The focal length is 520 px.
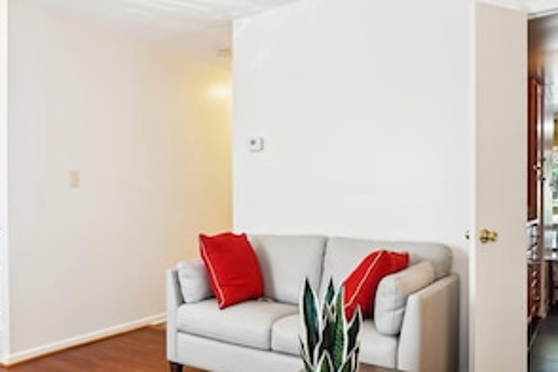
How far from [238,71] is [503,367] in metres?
2.56

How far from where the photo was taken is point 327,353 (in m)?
1.28

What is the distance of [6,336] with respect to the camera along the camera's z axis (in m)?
3.12

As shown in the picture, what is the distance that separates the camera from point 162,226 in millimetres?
4484

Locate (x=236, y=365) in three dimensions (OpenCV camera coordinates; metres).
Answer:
(-0.25, 0.98, 2.76)

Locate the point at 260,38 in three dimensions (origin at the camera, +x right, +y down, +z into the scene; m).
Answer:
(-0.16, -1.06, 3.79)

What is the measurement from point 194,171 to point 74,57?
1.56m

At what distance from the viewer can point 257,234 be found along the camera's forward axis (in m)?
3.72

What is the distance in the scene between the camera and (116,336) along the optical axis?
12.7ft

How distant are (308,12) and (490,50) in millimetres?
1314

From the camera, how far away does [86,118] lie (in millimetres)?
3793

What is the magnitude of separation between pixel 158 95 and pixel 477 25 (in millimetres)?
2687

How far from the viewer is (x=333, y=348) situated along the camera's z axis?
4.20 ft

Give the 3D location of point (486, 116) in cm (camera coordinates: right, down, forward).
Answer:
(100, -34, 270)

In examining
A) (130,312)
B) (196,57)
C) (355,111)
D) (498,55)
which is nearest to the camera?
(498,55)

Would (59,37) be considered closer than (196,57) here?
Yes

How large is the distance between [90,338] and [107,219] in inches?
36.4

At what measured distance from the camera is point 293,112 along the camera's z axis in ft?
12.0

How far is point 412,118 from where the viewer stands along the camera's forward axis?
320 centimetres

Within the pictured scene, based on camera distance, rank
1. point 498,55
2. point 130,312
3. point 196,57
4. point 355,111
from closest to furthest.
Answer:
point 498,55 < point 355,111 < point 130,312 < point 196,57

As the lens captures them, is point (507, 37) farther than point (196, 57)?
No

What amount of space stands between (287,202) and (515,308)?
1533 mm

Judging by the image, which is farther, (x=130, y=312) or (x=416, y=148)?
(x=130, y=312)
